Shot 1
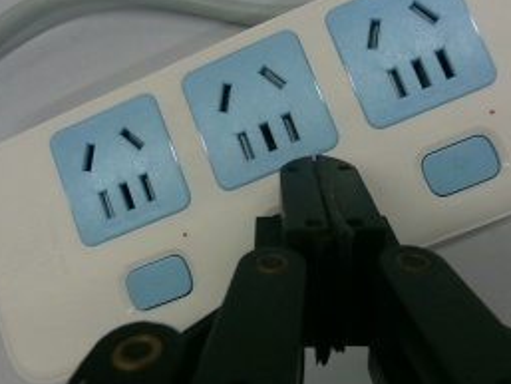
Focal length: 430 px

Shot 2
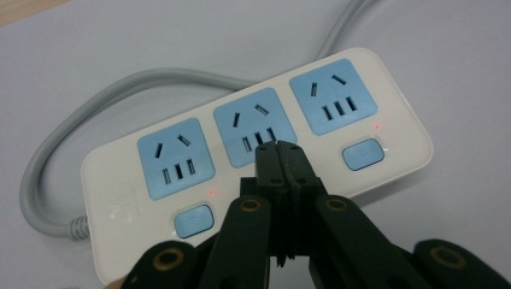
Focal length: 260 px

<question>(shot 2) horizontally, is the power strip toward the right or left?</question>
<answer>left</answer>
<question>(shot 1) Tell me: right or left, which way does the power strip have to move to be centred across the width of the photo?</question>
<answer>left</answer>
